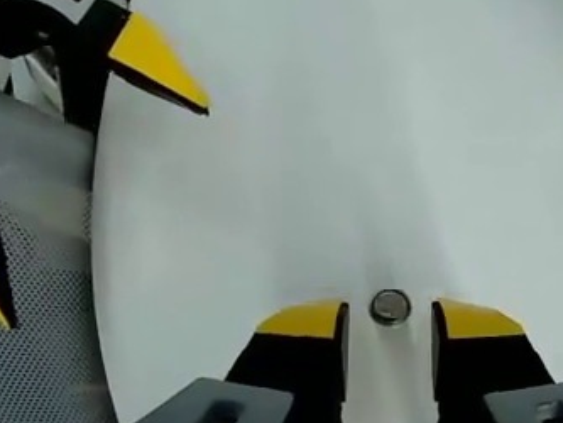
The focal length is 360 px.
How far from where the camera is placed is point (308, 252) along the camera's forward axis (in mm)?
193

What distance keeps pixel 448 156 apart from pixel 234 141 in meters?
0.130

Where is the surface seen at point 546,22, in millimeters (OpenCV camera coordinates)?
(189, -135, 181)

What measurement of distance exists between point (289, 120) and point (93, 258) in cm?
17.0

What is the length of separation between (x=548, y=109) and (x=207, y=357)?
256 millimetres

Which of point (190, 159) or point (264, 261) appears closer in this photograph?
point (264, 261)

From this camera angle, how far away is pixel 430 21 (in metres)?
0.207

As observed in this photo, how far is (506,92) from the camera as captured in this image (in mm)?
180

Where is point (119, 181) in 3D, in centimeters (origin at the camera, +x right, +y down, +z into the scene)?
(-11.9, -1.6, 24.1)

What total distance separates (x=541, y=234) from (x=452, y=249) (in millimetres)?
53

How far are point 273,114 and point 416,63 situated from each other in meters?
0.098

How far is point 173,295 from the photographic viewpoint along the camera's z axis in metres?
0.208

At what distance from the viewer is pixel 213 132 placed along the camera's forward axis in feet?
0.748

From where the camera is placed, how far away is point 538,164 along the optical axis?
165mm

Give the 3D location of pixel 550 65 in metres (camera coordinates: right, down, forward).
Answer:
(0.176, -0.094, 0.175)

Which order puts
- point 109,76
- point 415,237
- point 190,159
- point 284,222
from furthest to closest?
point 109,76 > point 190,159 > point 284,222 > point 415,237

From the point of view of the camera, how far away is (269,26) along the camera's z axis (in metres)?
0.241

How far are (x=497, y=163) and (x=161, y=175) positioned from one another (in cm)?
21.0

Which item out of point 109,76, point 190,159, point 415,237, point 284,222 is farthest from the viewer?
point 109,76

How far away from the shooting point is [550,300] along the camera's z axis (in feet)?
0.486

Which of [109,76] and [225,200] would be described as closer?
[225,200]

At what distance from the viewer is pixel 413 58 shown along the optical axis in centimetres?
20.3
